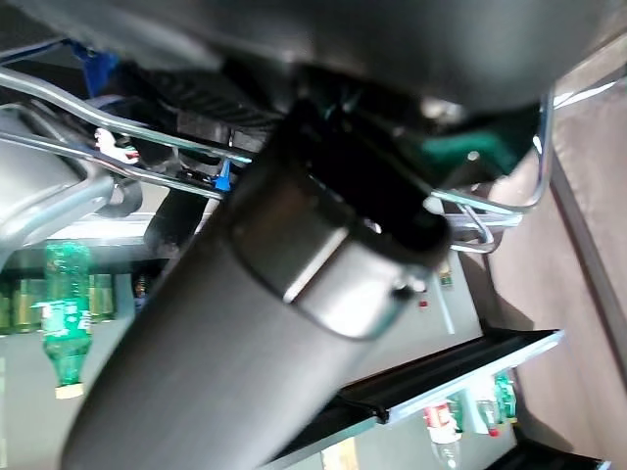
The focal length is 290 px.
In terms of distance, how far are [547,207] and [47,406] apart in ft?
5.447

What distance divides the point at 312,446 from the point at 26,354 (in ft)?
1.918

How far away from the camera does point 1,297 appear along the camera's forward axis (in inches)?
21.13

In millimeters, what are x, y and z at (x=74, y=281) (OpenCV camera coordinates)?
(-367, 52, 447)

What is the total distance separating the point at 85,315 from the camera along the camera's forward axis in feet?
1.440

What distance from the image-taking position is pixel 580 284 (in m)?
1.109

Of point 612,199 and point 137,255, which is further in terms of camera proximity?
point 612,199

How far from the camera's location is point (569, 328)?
3.746ft

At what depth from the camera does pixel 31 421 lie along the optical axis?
1.786ft

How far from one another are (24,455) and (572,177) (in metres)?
1.712

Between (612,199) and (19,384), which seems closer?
(19,384)

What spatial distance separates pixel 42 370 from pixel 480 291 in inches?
61.82

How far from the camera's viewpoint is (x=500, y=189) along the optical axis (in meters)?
1.303

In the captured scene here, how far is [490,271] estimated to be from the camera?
1.377 meters

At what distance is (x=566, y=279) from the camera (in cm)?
114.6

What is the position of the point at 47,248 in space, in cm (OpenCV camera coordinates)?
(-40.7, 0.1, 44.3)

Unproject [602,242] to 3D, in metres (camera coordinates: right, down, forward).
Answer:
(1.012, -0.018, 1.021)

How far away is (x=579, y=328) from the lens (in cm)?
111.5

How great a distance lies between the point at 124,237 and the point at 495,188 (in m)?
1.418

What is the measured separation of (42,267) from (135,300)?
0.197 metres
